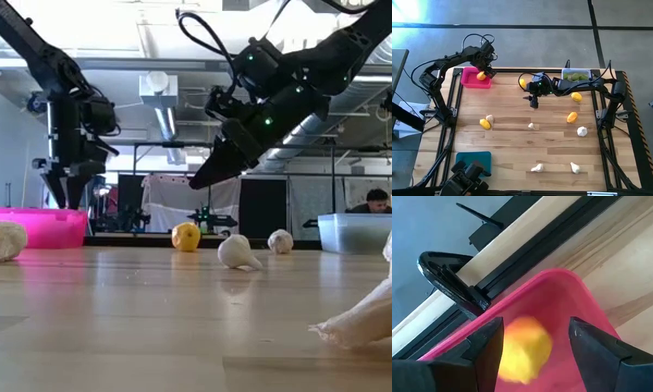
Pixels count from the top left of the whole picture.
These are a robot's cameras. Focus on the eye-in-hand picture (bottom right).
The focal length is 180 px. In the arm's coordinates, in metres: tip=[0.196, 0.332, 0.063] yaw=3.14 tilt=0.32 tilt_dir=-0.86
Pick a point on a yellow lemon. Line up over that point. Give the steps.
Yellow lemon: pixel (522, 348)
Spot straight below the gripper: (546, 308)
Offset right in the picture ≈ -0.016 m
Offset up in the picture ≈ -0.025 m
Picture right, in the arm's axes = (cos(yaw), sin(yaw)) = (cos(3.14), sin(3.14)) = (-1.000, 0.002)
Picture up, in the arm's axes = (-sin(yaw), cos(yaw)) = (-0.002, -1.000)
Move = offset right × picture right + offset up × picture up = -0.016 × (-1.000, 0.002) + (-0.025) × (-0.002, -1.000) = (0.016, 0.025) m
New position = tip + move = (0.196, 0.332) + (0.016, 0.025) = (0.212, 0.357) m
Length of the move = √(0.016² + 0.025²) = 0.030 m
Lined up already (within 0.02 m)? 0.030 ≥ 0.02, so no
